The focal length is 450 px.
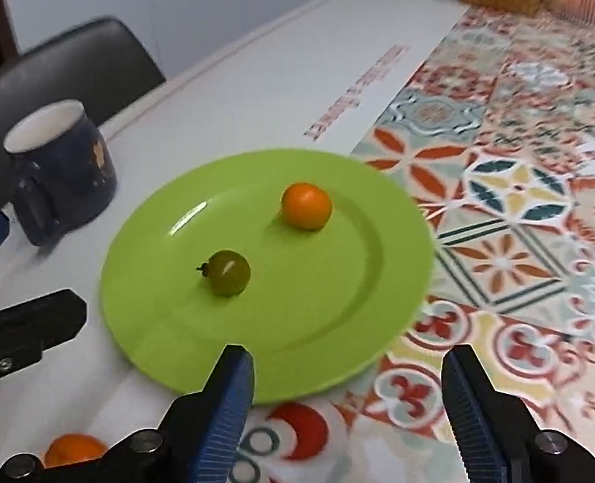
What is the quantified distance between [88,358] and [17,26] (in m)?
0.838

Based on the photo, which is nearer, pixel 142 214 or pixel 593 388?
pixel 593 388

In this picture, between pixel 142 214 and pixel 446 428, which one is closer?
pixel 446 428

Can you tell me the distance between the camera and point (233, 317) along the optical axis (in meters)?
0.272

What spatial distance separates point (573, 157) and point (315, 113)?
26.4cm

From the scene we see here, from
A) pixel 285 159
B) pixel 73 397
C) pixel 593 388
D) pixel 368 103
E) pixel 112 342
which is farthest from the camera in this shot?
pixel 368 103

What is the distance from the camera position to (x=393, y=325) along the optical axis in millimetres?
237

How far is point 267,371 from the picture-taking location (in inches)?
9.10

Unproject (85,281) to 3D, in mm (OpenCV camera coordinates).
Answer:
(-161, 30, 313)

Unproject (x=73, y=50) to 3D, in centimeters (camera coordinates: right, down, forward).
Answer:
(-29.8, -24.3, 49.7)

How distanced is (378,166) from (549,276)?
6.69 inches

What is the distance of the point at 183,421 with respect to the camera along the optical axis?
0.289ft

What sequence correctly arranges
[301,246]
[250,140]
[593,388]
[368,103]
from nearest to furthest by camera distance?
[593,388] → [301,246] → [250,140] → [368,103]

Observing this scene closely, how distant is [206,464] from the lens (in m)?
0.081

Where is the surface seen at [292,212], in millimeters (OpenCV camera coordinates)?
(-4, -20, 306)

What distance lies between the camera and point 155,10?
1.032 metres

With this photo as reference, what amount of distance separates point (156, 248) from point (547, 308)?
269 millimetres

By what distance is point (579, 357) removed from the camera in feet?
0.738

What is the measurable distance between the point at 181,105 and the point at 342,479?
0.438m

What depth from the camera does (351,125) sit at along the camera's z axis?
430 mm

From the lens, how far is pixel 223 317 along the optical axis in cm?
27.3

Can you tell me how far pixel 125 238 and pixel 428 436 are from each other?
9.41 inches

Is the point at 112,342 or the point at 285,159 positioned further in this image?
the point at 285,159
